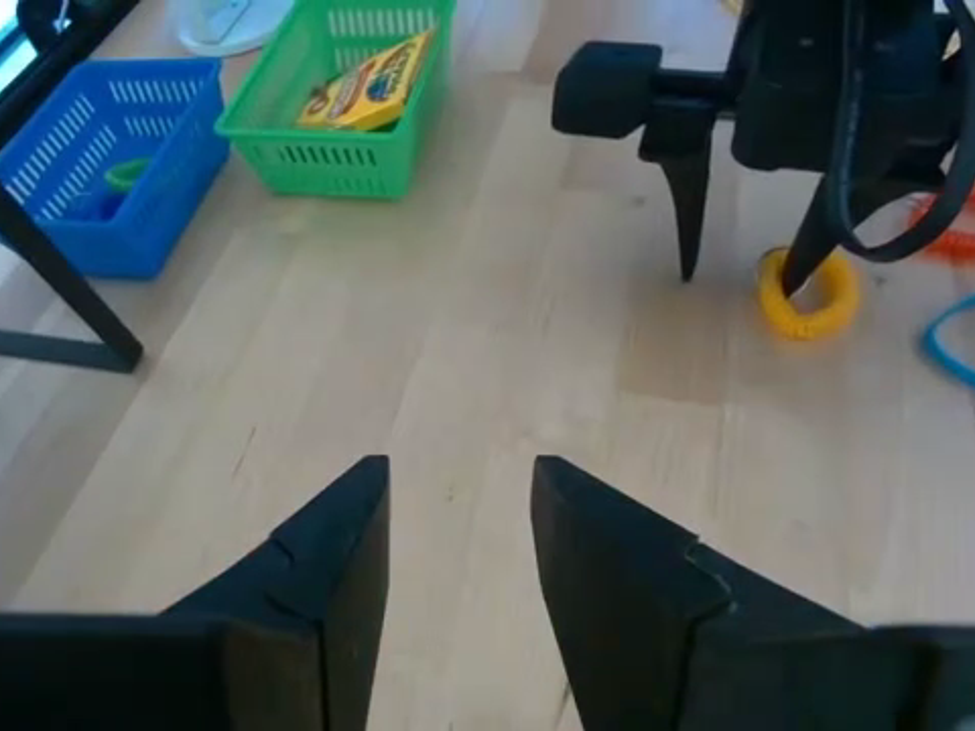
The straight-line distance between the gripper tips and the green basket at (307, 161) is 31.1 cm.
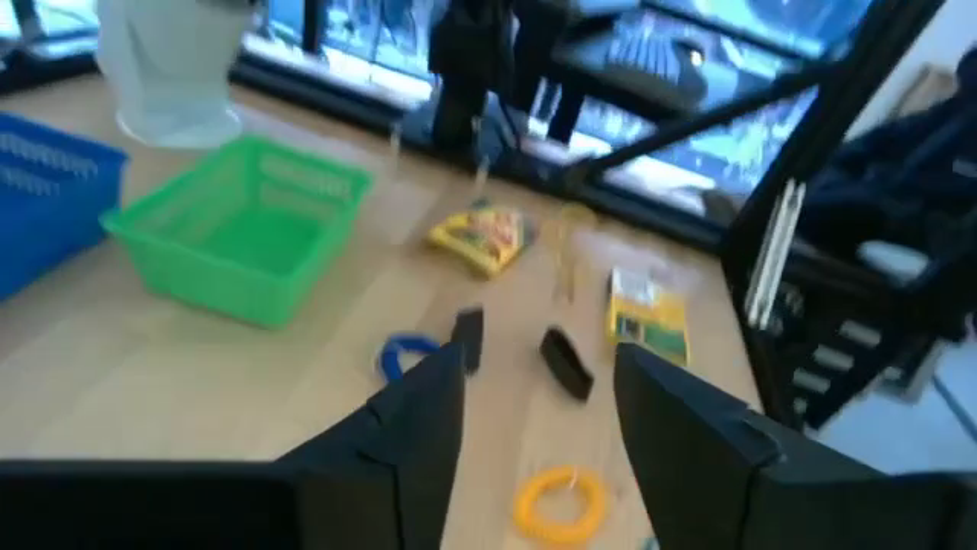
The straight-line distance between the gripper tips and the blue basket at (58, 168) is 39.9 cm.
